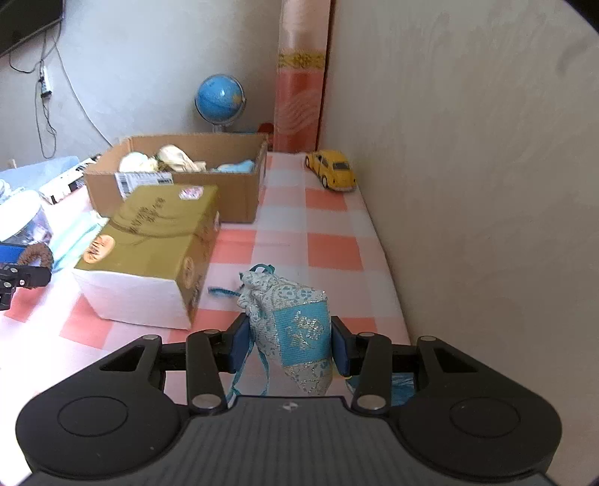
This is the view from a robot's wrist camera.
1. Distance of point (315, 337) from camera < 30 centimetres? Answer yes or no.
Yes
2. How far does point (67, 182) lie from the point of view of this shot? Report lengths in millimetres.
Around 357 millimetres
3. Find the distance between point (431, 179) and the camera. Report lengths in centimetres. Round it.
Around 21 centimetres
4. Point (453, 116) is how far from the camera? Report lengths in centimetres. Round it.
Around 17 centimetres
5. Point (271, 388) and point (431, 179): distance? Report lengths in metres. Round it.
Around 0.21 metres
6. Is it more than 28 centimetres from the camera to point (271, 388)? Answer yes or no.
No
